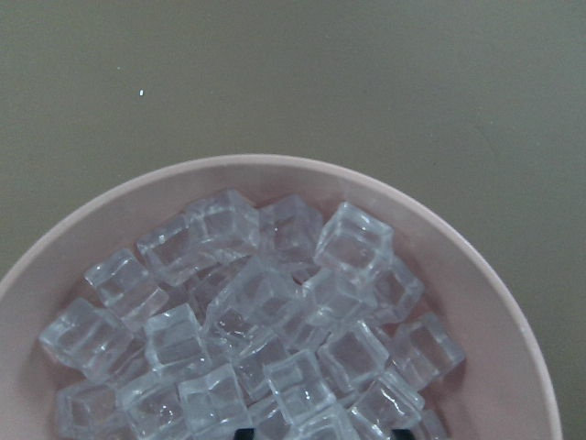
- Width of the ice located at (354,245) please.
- 31 mm.
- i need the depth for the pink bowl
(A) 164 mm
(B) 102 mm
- A
